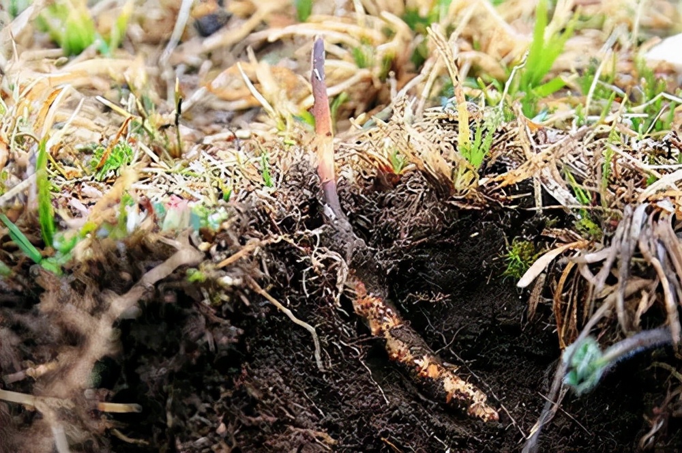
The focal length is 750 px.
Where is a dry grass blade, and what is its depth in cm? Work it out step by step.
Pixel: (546, 262)
Edges: (516, 284), (586, 241)
Span in the image = √((586 − 516)² + (284 − 241)²) = 82 px
Real span ≈ 1.7 cm
Depth = focal length × real span ÷ span in the image = 750 × 1.7 ÷ 82 = 15.5 cm
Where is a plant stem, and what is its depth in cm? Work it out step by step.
Pixel: (636, 344)
Edges: (600, 360), (670, 331)
Span in the image = √((670 − 600)² + (360 − 331)²) = 76 px
Real span ≈ 1.5 cm
Depth = focal length × real span ÷ span in the image = 750 × 1.5 ÷ 76 = 14.8 cm
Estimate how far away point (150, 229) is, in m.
0.149
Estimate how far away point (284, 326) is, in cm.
15.6
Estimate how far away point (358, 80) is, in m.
0.214
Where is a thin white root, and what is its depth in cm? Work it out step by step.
Pixel: (292, 318)
Edges: (250, 277), (324, 371)
Span in the image = √((324 − 250)² + (371 − 277)²) = 120 px
Real span ≈ 2.4 cm
Depth = focal length × real span ÷ span in the image = 750 × 2.4 ÷ 120 = 15.0 cm
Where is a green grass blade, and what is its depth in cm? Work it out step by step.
Pixel: (43, 195)
Edges: (41, 140), (48, 245)
Span in the image = √((48 − 41)² + (245 − 140)²) = 105 px
Real span ≈ 2.1 cm
Depth = focal length × real span ÷ span in the image = 750 × 2.1 ÷ 105 = 15.0 cm
